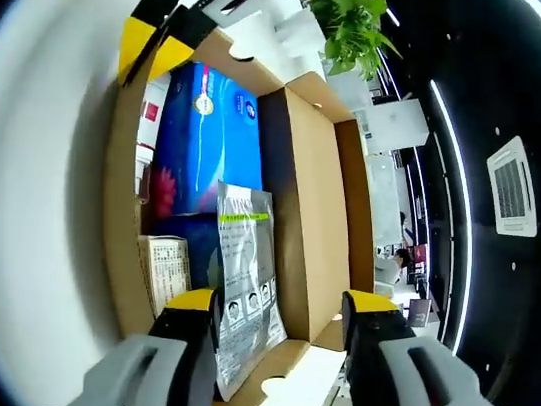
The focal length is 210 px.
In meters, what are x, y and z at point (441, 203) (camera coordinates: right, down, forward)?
(3.782, 0.037, 3.554)

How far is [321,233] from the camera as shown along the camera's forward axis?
9.26 inches

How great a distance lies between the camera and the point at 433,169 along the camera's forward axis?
12.224 feet

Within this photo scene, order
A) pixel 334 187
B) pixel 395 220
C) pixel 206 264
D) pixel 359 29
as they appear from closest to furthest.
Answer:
pixel 206 264 < pixel 334 187 < pixel 359 29 < pixel 395 220

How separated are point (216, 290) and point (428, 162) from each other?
5390 mm

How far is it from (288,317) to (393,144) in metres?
5.173

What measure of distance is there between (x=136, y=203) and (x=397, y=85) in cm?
585.8

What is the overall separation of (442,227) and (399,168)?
70.29 inches

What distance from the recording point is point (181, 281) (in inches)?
4.30

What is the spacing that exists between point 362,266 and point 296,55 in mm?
628

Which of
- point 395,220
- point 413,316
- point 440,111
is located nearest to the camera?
point 395,220

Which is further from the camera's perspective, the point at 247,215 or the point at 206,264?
the point at 247,215

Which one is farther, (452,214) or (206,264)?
(452,214)

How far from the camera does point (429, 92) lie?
9.868 feet

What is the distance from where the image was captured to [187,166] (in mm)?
140

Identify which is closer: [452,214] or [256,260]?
[256,260]

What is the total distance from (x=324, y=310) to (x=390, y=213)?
0.866 meters

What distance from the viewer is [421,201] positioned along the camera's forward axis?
4.073m

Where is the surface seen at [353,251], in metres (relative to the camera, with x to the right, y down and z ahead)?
(0.132, 0.078, 0.313)

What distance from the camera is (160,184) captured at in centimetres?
15.1

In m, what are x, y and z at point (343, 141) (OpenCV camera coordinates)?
(0.121, -0.102, 0.326)

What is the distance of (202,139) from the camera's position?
0.148 metres

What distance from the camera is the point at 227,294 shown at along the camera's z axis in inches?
5.27
